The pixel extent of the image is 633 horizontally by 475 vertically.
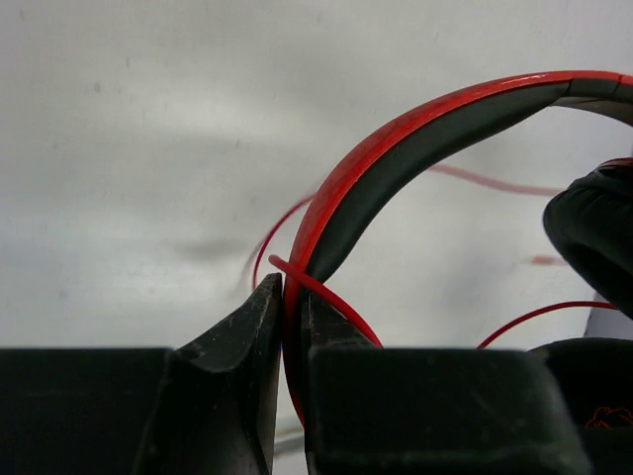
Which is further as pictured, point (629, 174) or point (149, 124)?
point (149, 124)

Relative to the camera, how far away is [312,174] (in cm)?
31.7

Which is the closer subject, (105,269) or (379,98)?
(105,269)

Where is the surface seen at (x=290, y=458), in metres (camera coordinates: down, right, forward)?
(0.216, -0.019, 0.382)

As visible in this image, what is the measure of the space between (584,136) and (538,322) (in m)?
0.270

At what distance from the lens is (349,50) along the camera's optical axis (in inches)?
12.05

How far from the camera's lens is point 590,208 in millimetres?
137

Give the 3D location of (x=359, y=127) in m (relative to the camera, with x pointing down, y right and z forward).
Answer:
(-0.097, 0.043, 0.329)

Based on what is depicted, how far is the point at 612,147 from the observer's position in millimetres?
559

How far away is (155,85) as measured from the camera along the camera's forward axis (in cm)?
24.4

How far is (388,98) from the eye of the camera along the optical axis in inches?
13.23

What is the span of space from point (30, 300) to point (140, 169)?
105 mm

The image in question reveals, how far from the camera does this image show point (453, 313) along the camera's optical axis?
0.460 m

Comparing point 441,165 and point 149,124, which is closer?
point 149,124

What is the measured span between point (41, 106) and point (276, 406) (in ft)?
0.723

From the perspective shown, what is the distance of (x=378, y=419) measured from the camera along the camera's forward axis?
0.031 metres

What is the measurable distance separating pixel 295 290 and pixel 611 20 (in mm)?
598

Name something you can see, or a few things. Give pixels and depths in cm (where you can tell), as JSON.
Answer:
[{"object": "red cable", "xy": [326, 295]}, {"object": "red headband", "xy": [396, 148], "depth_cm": 10.9}]
